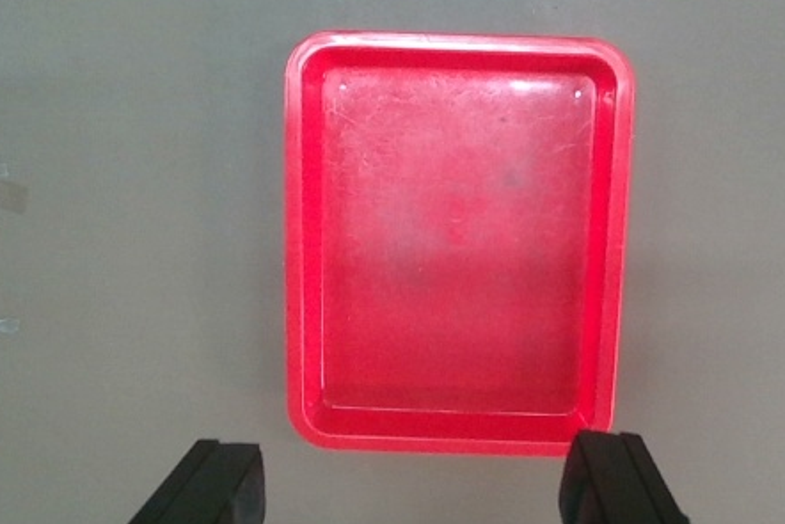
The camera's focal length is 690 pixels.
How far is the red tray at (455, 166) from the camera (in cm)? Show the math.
Physical size ~ 33.0 cm
Edges: (449, 452), (461, 37)
Size in pixels = sqrt((461 - 449)**2 + (452 - 37)**2) = 415 px
Distance = focal length * physical size / size in pixels = 690 * 33.0 / 415 = 54.9 cm
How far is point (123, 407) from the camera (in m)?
0.591
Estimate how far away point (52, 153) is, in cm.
55.9
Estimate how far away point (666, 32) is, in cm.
53.7
